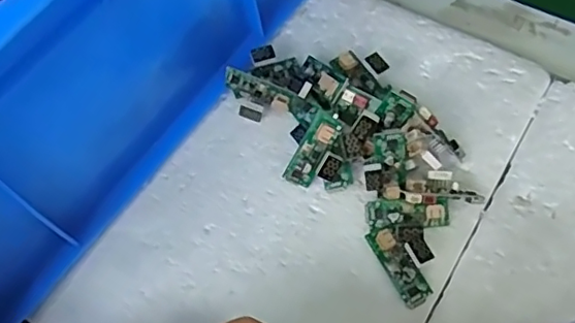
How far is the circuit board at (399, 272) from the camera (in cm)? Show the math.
Edges: (373, 228), (420, 305)
Actual span ≈ 4.1 cm
Span in pixels = √((420 − 373)² + (305 − 228)²) = 90 px
Focal length ≈ 600 px
Distance from the camera = focal length × actual span ÷ span in pixels = 600 × 4.1 ÷ 90 = 27.3 cm
